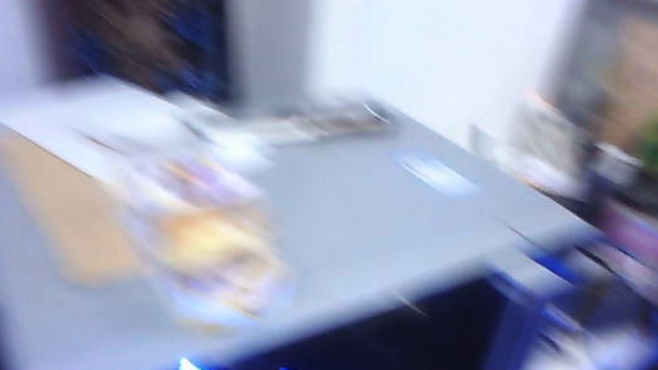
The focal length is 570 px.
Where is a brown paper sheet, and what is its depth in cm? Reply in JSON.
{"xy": [75, 212], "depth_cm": 41.0}
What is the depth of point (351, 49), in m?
0.816
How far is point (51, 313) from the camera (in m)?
0.328
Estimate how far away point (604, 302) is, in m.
0.771
